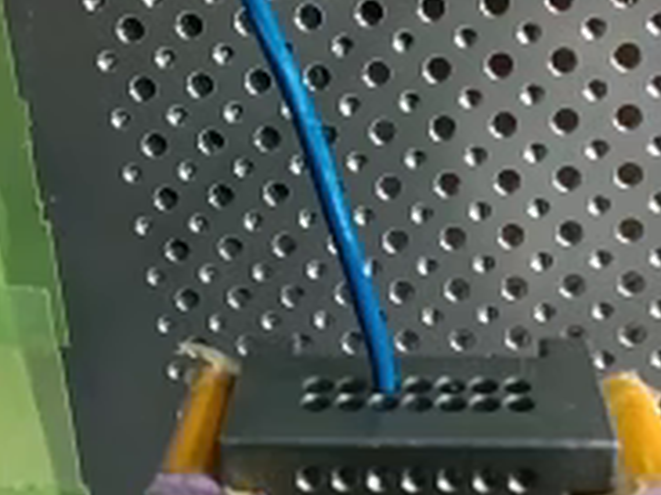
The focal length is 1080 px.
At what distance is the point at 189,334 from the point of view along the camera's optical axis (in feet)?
1.348

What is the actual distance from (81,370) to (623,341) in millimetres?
205

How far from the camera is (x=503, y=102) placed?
0.351 m

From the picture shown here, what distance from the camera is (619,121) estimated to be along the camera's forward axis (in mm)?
352

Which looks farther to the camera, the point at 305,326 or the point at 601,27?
the point at 305,326

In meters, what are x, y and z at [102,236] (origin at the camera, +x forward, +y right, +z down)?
(0.399, -0.082, -0.004)

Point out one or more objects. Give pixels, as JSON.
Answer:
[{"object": "dark connector", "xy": [420, 438]}, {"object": "blue cable", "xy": [301, 124]}]

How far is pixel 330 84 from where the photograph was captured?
0.360m

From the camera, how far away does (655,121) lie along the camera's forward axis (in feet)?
1.131

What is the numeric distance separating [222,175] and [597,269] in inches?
5.28

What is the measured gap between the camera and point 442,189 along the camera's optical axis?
37.0cm

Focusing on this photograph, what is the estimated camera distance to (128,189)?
0.389 m

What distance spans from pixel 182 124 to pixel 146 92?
1.6cm

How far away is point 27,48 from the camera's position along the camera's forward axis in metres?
0.374

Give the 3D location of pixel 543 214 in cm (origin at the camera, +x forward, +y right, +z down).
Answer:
(36.6, 7.3, -1.1)

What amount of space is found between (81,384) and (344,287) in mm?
115

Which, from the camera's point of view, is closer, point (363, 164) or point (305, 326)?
point (363, 164)

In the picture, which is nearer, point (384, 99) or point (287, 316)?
point (384, 99)
